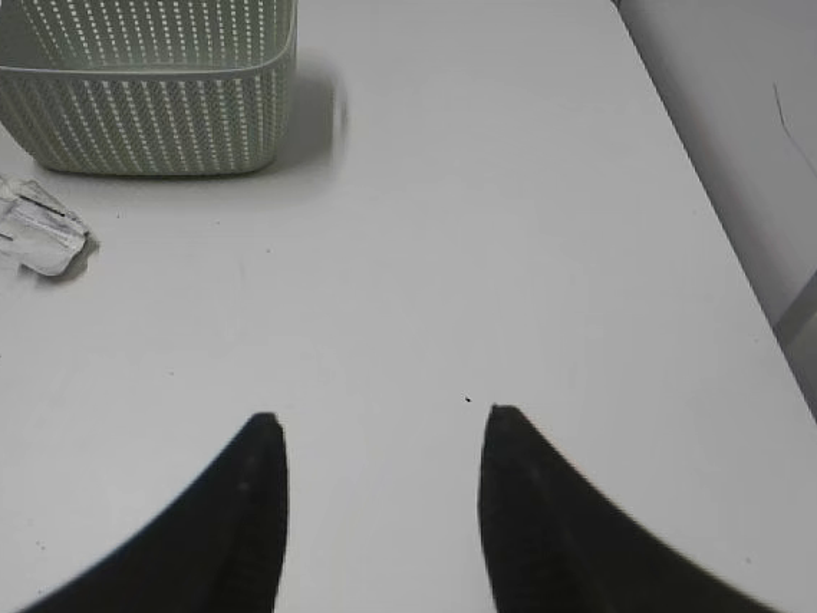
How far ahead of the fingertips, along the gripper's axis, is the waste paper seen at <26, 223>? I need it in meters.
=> 0.329 m
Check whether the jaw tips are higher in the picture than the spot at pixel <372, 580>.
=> yes
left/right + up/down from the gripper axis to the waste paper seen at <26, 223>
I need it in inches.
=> 8.5 in to the left and 2.1 in down
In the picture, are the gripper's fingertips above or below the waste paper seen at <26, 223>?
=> below
